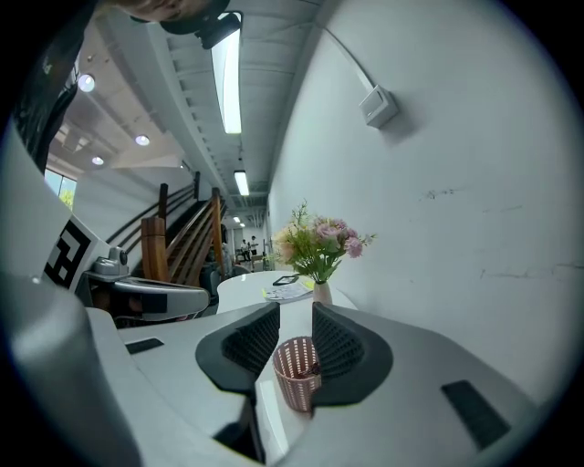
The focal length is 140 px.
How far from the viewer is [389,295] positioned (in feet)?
1.087

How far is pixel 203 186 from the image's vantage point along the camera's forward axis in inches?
167.06

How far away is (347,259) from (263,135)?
2.342 m

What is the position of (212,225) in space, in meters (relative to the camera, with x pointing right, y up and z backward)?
(-2.142, 0.254, -3.315)

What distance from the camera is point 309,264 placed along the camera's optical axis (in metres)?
0.361

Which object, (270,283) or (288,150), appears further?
(288,150)

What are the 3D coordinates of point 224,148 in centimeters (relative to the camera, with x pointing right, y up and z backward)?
(-129.6, 162.4, -215.9)

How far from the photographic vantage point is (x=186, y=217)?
12.803 ft

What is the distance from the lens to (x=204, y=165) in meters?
2.239

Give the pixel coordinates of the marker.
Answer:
(317, 369)

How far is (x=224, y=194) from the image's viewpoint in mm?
3729

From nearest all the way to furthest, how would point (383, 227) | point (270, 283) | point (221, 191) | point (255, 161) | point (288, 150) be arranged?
point (383, 227)
point (270, 283)
point (288, 150)
point (255, 161)
point (221, 191)

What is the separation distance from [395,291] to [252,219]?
4.150 meters

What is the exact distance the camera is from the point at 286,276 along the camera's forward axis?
976 mm

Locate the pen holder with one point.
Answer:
[297,369]

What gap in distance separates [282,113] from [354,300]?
2.189 metres

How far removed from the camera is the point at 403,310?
27.9 cm

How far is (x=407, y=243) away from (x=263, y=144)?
2644mm

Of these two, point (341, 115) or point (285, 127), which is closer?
point (341, 115)
